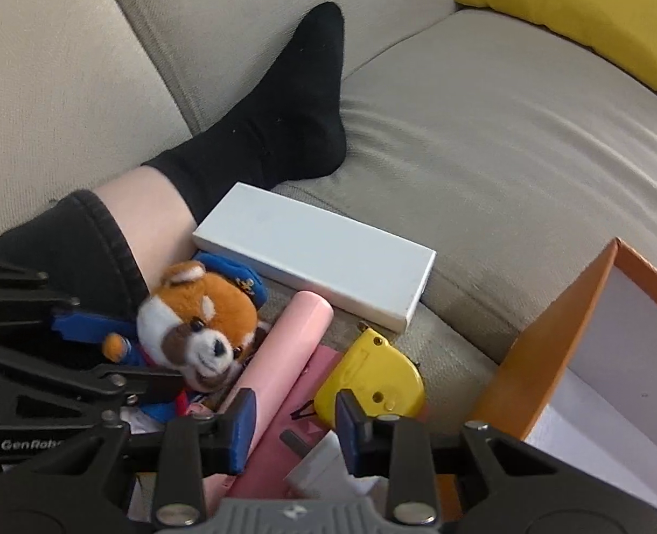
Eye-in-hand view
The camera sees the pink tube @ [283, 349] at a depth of 22.0 centimetres.
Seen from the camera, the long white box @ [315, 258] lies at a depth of 25.4 centimetres.
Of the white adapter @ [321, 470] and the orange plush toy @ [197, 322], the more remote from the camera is the orange plush toy.
